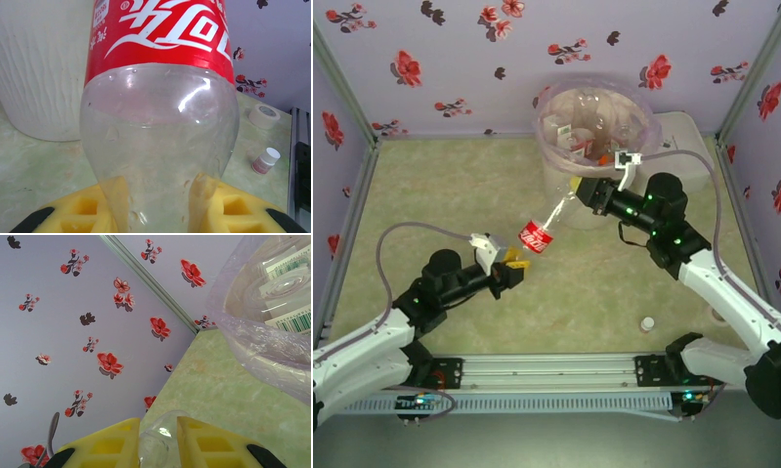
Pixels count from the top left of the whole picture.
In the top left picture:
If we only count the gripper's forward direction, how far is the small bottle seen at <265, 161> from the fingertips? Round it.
approximately 20 cm
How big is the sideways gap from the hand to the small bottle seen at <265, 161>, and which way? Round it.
right by 20 cm
